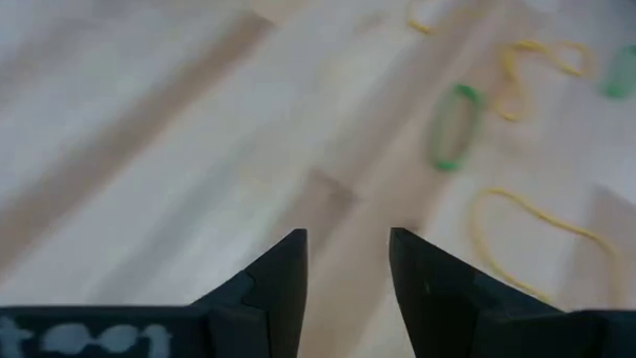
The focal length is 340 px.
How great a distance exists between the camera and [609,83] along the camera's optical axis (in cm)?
28.4

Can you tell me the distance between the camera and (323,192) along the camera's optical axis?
0.720ft

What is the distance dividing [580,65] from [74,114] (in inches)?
15.63

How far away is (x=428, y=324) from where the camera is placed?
78 millimetres

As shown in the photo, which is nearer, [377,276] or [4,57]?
[377,276]

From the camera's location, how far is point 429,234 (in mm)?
214

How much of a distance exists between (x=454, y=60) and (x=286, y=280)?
266 mm

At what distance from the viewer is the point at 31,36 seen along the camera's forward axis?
0.25 m

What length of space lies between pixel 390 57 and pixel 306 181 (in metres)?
0.13

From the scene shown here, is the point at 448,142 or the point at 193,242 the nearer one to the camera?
the point at 193,242

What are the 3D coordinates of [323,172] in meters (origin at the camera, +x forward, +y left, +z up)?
(0.226, -0.004, 0.004)

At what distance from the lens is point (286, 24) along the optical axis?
0.28 metres

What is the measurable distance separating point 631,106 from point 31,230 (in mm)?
438

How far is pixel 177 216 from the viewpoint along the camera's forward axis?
0.671 feet

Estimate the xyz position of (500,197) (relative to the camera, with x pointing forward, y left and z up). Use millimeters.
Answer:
(230, -124, -13)

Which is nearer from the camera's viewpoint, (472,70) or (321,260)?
(321,260)

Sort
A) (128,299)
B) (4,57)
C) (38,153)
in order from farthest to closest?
(4,57)
(38,153)
(128,299)

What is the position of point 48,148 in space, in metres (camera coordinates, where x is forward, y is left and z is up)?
(0.215, 0.170, 0.019)

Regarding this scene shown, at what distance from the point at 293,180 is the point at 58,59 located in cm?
19.1

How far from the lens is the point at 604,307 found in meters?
0.20

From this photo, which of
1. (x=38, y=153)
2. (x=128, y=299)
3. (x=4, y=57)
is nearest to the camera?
(x=128, y=299)

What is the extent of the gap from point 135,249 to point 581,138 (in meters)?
0.32

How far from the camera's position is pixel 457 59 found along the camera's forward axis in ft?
0.92
